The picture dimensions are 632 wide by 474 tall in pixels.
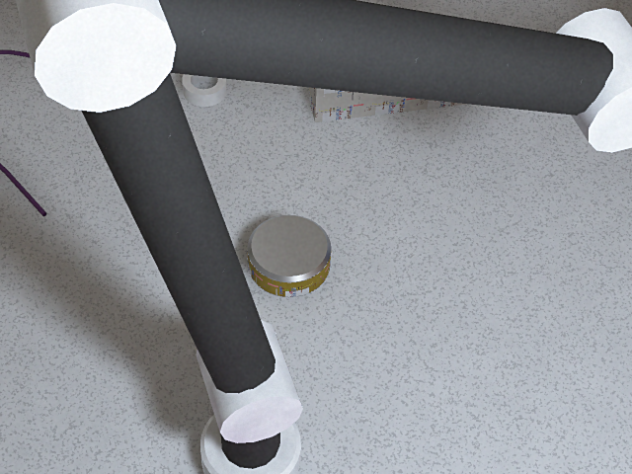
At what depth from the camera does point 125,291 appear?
110.4cm

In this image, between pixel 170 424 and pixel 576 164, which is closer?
pixel 170 424

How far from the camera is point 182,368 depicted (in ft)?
3.452

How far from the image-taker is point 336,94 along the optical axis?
122.4 cm

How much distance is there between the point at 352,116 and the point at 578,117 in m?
0.527

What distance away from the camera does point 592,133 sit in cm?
74.6

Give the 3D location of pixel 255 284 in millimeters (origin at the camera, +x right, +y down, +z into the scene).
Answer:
(-62, 49, 1115)

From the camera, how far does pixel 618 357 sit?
3.530 feet

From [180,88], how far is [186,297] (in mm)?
598

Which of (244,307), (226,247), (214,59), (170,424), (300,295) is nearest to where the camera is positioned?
(214,59)

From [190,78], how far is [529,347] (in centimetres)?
49.7

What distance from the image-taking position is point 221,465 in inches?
37.57

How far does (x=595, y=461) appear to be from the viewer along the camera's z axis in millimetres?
1007

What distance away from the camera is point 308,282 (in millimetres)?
1090

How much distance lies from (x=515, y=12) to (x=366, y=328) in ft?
1.702

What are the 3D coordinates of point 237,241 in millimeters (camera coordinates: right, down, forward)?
(-82, 5, 1148)

